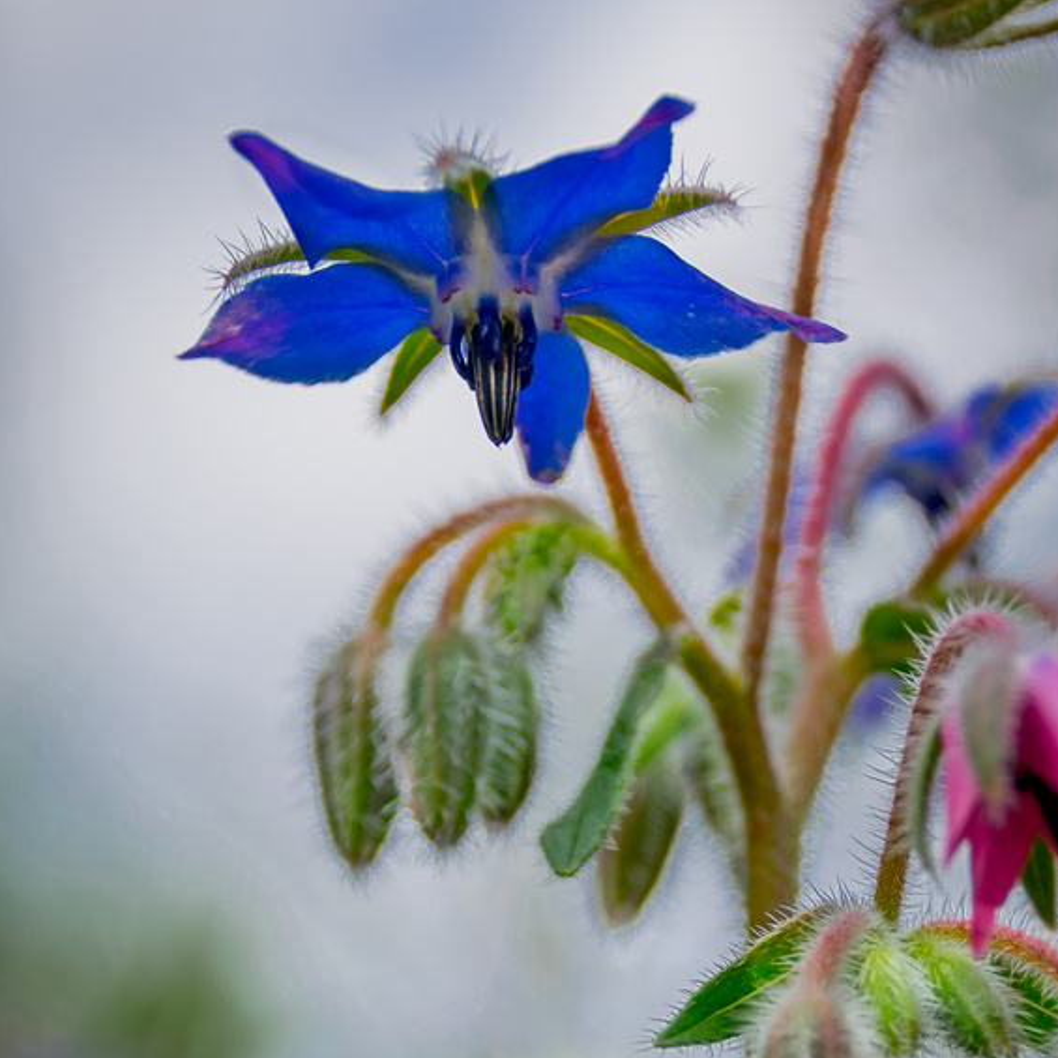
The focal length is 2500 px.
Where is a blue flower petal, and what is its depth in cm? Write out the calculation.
Location: (676, 302)
Edge pixels: (568, 274), (839, 341)
Size in the image = √((839 - 568)² + (341 - 274)²) = 279 px
Actual size ≈ 1.2 cm
Depth = focal length × actual size / size in the image = 2500 × 1.2 / 279 = 10.8 cm
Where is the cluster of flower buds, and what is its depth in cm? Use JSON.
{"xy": [969, 1015], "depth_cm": 10.3}
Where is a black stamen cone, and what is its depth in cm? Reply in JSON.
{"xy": [495, 367], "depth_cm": 11.0}
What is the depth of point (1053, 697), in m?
0.10
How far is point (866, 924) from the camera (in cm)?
10.5
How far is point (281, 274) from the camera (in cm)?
11.0
